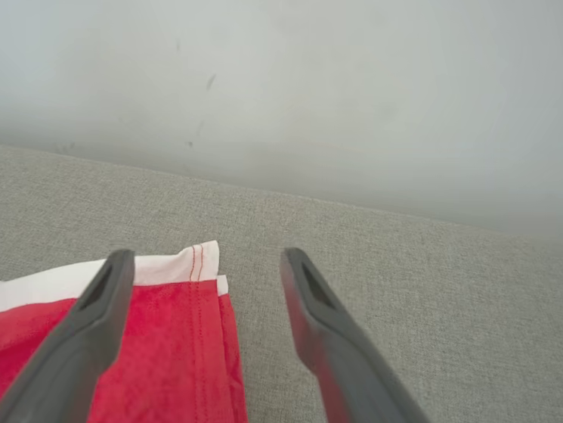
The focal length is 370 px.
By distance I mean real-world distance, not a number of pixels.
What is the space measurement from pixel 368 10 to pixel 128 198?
0.766 feet

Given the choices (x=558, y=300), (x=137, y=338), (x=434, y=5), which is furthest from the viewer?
(x=434, y=5)

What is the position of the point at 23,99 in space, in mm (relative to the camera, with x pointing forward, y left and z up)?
(400, 306, 135)

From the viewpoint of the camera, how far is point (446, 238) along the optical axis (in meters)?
0.280

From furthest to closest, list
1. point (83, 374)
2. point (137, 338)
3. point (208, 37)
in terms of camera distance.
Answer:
point (208, 37) → point (137, 338) → point (83, 374)

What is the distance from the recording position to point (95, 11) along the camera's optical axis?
0.316 meters

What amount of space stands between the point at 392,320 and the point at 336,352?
0.529 feet

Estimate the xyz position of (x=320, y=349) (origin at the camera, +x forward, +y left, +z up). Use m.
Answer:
(0.081, -0.008, -0.029)

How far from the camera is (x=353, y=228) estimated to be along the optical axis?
0.275 meters

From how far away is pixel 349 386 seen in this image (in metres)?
0.071

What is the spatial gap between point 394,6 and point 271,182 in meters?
0.223

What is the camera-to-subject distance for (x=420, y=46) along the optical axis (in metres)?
0.319

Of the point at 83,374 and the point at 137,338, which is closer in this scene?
the point at 83,374

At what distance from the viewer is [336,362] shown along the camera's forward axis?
0.249 ft

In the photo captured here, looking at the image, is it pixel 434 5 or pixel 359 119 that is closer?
pixel 434 5

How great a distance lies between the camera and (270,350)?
201mm

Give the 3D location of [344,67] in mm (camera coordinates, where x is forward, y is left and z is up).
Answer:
(338, -54, 125)

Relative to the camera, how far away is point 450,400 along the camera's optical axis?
0.201 meters

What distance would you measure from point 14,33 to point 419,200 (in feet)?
1.535

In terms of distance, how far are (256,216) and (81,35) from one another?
0.836ft

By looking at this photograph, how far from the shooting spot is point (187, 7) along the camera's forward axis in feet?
1.014

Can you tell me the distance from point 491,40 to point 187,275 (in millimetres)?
288

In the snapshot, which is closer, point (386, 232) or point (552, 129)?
point (386, 232)
